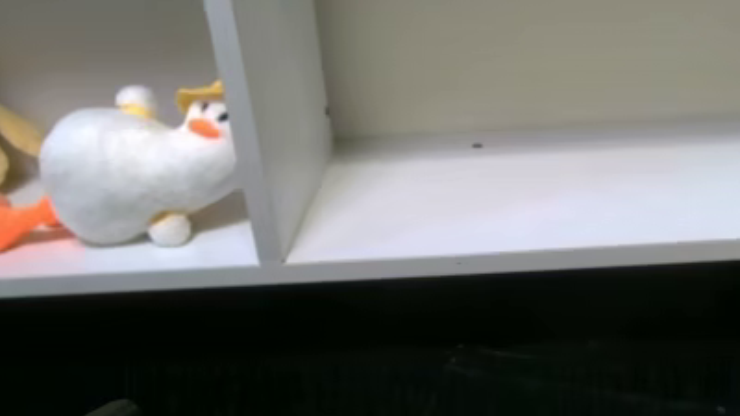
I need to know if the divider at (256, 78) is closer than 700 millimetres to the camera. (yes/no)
yes
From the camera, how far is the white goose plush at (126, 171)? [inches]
Roughly 13.1 inches from the viewpoint.
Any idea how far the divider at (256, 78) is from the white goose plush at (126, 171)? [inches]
Somewhere around 3.5 inches.
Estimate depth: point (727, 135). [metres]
Point (727, 135) sits about 0.420 metres away.
